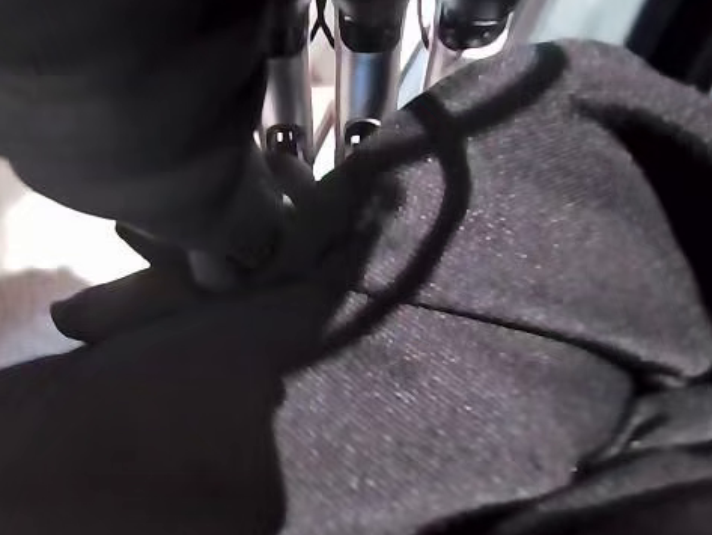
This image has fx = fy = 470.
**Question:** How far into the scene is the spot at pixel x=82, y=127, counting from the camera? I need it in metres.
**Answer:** 0.058 metres

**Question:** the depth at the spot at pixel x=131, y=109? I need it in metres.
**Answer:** 0.058 metres

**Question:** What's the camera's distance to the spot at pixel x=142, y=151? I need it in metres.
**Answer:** 0.064 metres

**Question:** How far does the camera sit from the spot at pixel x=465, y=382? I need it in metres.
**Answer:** 0.064 metres

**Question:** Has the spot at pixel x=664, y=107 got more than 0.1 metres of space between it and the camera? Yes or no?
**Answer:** no

